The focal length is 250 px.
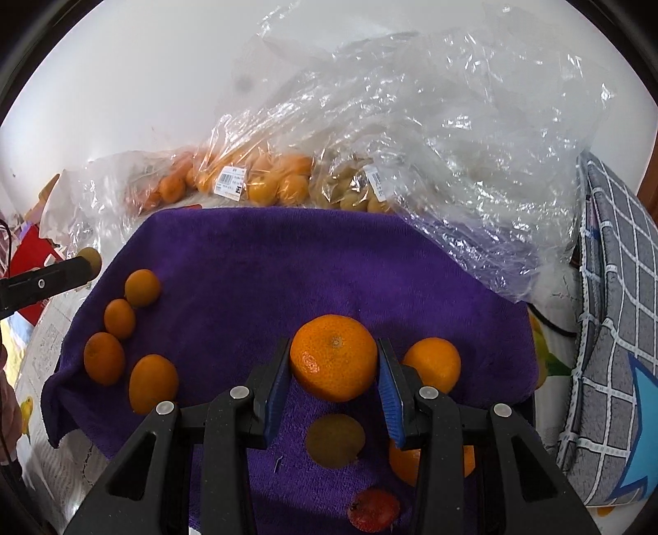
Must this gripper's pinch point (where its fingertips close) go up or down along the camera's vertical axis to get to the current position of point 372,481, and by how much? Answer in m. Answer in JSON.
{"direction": "down", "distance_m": 0.065}

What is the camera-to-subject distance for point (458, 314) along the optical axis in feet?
0.485

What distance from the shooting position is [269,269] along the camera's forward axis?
19.3cm

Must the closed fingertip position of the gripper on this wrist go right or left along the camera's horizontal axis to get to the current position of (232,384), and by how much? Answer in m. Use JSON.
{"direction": "left", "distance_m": 0.063}

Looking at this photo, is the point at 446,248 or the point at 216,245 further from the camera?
the point at 216,245

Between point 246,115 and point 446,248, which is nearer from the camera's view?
point 446,248

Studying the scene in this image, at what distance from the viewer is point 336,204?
221 millimetres

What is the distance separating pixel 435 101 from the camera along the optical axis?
0.153 m

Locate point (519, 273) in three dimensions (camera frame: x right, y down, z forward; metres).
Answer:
(0.109, -0.005, 0.121)

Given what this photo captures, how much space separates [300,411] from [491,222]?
0.558ft

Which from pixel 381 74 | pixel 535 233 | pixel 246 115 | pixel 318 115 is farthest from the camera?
pixel 246 115

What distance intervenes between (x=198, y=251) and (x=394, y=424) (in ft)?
0.711

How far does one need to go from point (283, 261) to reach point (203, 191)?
0.193m

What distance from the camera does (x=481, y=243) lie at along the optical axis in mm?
140

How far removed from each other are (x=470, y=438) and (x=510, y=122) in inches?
7.27

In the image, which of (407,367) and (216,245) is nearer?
(407,367)

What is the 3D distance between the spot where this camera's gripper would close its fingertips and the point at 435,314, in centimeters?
7.1

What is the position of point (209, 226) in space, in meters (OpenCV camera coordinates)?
(-0.112, -0.050, 0.208)

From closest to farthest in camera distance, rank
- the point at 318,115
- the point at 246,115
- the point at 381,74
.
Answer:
the point at 381,74 → the point at 318,115 → the point at 246,115

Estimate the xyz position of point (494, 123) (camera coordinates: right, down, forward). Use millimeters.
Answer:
(115, -112, 128)

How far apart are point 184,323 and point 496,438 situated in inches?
7.83

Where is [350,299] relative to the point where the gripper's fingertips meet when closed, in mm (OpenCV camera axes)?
(10, -24, 40)

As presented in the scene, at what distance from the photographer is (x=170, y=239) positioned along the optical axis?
21.6cm

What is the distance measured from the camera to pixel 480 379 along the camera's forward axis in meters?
0.112

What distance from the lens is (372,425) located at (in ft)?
0.384

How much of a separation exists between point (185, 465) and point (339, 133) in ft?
0.908

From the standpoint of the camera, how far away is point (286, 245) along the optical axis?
7.78 inches
